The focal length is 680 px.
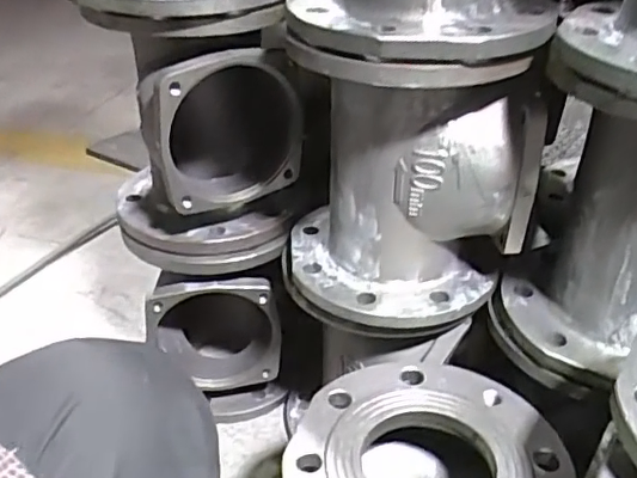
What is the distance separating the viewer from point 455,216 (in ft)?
1.878

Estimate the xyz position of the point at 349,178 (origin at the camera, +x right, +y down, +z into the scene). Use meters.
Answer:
(0.027, -0.053, 0.599)

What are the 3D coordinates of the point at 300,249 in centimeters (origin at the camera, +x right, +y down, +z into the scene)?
(-1.8, 1.0, 67.3)

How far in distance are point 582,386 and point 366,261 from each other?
20.9cm

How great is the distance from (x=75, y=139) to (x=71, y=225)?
377mm

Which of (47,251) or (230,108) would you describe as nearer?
(230,108)

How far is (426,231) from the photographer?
588mm

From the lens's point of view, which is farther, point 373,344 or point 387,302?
point 373,344

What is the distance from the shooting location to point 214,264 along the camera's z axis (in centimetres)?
70.0

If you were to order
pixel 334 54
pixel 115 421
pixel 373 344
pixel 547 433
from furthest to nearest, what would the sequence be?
pixel 373 344 → pixel 547 433 → pixel 334 54 → pixel 115 421

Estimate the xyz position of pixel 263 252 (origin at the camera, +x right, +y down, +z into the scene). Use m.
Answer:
(-0.057, 0.014, 0.709)

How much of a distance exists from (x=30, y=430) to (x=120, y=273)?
0.829 meters

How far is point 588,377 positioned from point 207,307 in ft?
1.668

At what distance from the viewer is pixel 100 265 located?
1.100 m

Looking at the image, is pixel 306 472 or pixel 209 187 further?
pixel 209 187

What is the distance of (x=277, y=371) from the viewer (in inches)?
31.76

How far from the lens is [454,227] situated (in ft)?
1.905

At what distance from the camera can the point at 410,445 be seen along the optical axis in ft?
1.954

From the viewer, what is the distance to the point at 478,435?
525 mm

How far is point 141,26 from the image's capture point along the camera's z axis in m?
0.548

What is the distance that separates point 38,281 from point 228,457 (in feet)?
1.701

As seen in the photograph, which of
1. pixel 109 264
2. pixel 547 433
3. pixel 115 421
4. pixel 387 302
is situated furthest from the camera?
pixel 109 264

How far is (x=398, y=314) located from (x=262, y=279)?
0.186 meters
